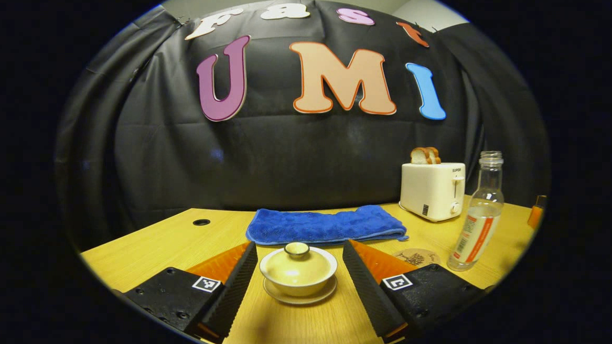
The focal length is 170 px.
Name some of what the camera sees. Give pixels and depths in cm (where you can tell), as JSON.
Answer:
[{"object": "round coaster", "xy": [417, 257], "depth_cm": 19.7}, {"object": "folded blue towel", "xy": [326, 225], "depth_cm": 31.8}, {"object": "pale yellow lidded teacup", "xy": [298, 271], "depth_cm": 13.7}, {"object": "wooden table", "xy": [174, 239], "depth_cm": 25.9}, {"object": "uncapped clear water bottle", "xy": [477, 224]}]

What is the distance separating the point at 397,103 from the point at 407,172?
0.270m

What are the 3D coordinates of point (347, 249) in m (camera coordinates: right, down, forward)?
(0.039, 0.082, 0.138)

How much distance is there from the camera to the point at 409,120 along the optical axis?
480 mm

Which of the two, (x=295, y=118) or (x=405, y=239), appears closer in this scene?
(x=405, y=239)

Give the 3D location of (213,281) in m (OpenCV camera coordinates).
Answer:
(-0.051, 0.070, 0.064)

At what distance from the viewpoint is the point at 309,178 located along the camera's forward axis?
0.511 meters

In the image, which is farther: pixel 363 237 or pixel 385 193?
pixel 385 193

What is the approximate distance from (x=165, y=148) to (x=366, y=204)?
762 millimetres

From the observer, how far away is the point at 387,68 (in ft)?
1.483

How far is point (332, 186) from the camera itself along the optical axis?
0.515m

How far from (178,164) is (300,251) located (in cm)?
57.6

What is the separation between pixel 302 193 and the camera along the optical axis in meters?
0.518

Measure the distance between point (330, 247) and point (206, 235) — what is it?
28.4 cm

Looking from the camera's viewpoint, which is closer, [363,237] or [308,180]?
[363,237]

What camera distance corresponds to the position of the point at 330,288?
15.3cm

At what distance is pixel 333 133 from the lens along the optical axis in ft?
1.599

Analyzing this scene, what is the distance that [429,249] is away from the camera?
0.210 meters
